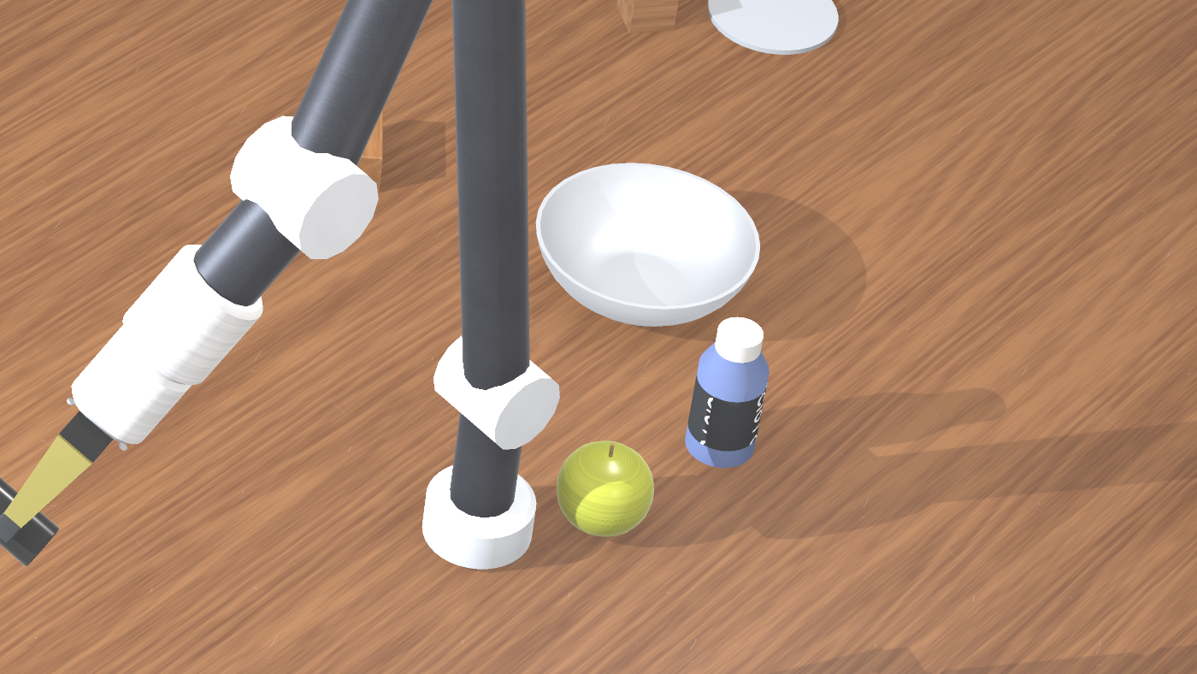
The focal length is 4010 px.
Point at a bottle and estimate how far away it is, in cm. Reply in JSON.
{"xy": [728, 396], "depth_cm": 259.2}
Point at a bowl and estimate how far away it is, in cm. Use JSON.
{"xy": [646, 243], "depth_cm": 279.0}
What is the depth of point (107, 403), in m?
2.149
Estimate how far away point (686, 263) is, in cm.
277.9
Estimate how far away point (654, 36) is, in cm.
298.0
